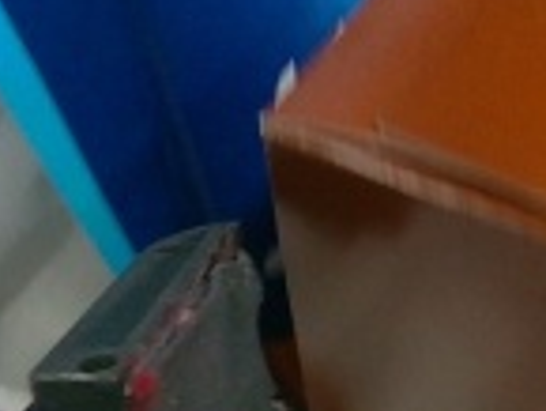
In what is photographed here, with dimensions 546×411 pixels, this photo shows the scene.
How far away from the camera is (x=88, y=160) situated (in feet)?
0.366

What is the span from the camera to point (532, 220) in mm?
90

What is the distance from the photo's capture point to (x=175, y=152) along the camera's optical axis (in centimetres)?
12.4

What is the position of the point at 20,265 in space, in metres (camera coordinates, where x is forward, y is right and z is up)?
(0.214, -0.061, -0.015)

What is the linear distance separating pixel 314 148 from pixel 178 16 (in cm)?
2.8

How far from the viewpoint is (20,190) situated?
19.9 centimetres

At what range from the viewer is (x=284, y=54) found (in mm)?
134

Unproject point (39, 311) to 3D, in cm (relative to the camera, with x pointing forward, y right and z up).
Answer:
(22.7, -6.0, -2.8)

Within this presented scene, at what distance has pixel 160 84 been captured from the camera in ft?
0.378

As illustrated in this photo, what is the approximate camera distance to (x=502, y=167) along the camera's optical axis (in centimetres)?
9.3

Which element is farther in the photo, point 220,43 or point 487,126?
point 220,43

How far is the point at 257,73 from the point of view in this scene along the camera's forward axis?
0.130 metres

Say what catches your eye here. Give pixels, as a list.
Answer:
- brown carton (506, 239)

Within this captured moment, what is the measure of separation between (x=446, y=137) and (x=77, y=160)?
4.7 centimetres

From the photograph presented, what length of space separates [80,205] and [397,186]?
4.3cm

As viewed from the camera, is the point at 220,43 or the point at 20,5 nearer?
the point at 20,5

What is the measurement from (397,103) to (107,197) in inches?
1.67
